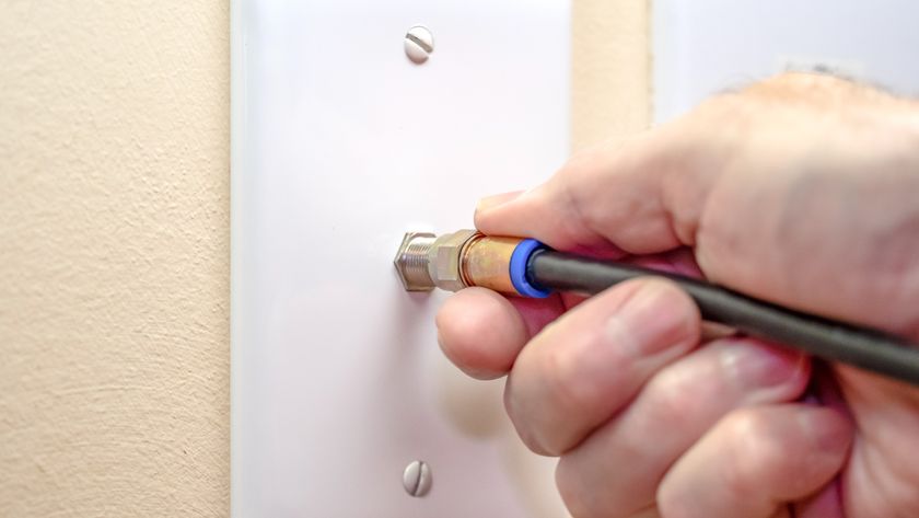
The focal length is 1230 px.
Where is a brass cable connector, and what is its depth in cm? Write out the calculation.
Location: (455, 262)
Opposite edges: (393, 261), (510, 262)
Apparent size = √((510 − 393)² + (262 − 261)²) = 117 px
True size ≈ 2.2 cm
Distance from the camera = focal length × true size / apparent size = 1230 × 2.2 / 117 = 23.1 cm
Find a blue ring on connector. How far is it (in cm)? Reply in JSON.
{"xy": [521, 268], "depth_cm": 21.9}
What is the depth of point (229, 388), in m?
0.232
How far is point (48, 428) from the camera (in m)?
0.209
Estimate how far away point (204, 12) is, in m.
0.230
